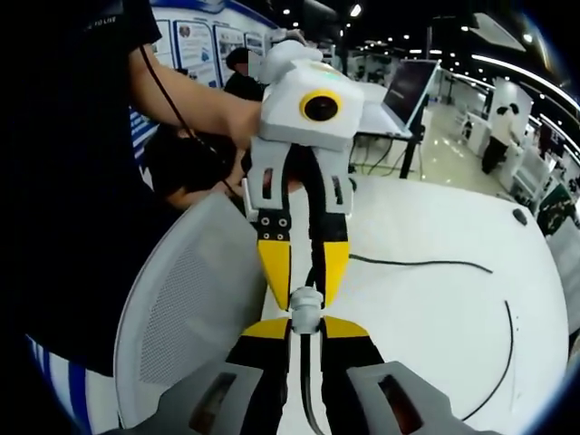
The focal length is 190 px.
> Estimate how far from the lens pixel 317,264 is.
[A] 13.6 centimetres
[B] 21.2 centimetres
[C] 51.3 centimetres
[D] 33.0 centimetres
A
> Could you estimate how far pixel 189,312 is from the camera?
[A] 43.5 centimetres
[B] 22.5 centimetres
B
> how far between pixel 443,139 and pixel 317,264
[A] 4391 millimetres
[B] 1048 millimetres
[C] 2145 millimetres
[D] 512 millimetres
A
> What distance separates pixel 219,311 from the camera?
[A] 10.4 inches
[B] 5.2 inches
A
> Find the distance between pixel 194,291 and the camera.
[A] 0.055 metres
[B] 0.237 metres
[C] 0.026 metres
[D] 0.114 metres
B
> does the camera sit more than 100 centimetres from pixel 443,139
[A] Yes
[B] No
A
